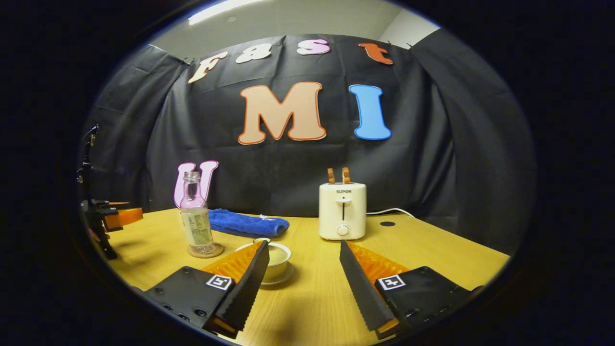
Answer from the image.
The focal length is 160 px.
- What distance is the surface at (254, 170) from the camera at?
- 27.8 inches from the camera.
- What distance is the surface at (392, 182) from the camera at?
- 25.7 inches from the camera.
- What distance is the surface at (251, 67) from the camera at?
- 24.9 inches from the camera.
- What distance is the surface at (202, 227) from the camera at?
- 10.3 inches from the camera.
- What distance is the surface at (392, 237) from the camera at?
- 15.1 inches from the camera.
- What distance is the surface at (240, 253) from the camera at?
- 4.1 inches from the camera.
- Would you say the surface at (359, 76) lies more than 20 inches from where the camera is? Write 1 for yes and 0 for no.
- 1
